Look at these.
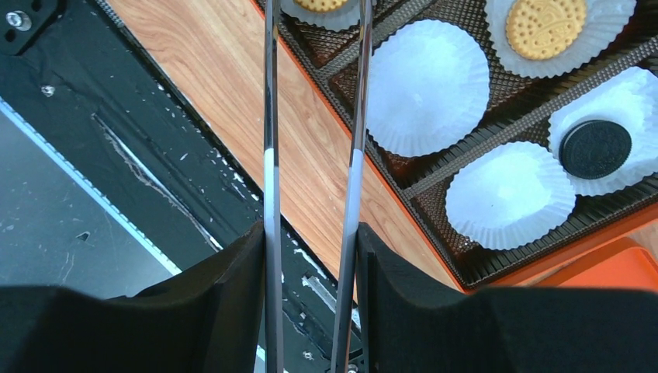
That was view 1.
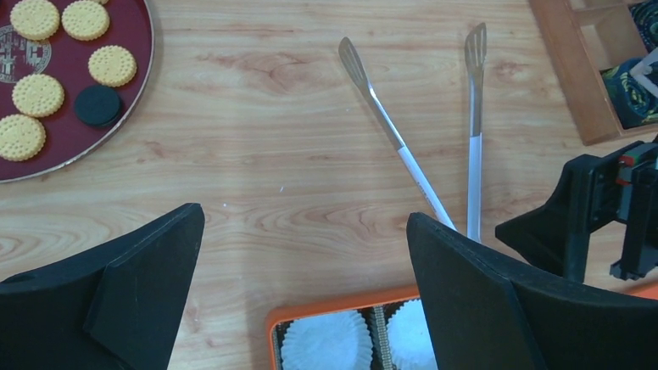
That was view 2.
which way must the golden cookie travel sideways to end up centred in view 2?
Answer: Right.
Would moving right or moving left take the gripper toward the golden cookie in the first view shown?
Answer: Right.
